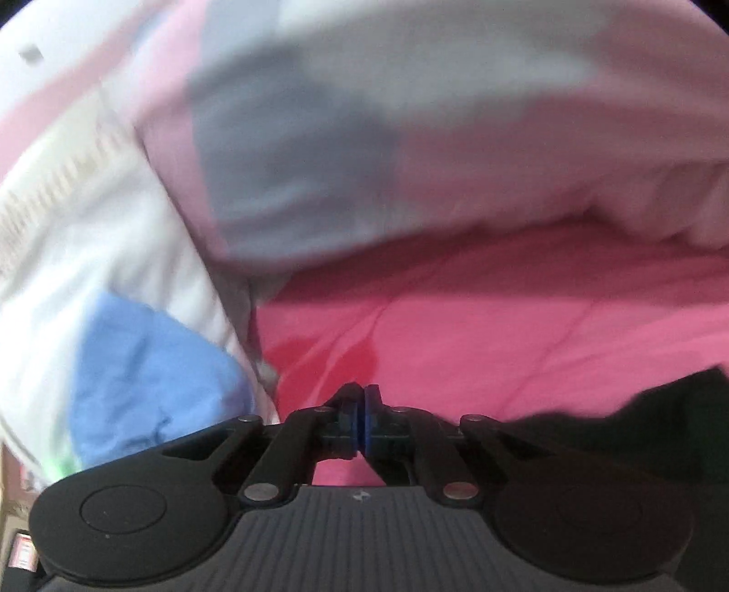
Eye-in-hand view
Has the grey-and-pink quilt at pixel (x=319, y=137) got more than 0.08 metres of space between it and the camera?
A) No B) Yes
B
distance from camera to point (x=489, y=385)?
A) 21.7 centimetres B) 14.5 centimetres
A
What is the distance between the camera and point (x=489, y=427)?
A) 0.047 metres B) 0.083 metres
B
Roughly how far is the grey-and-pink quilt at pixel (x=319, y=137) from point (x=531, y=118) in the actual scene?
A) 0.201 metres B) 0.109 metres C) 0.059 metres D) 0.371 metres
B
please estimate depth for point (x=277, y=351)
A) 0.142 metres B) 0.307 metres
B
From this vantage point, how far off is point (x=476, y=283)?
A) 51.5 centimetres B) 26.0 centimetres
B
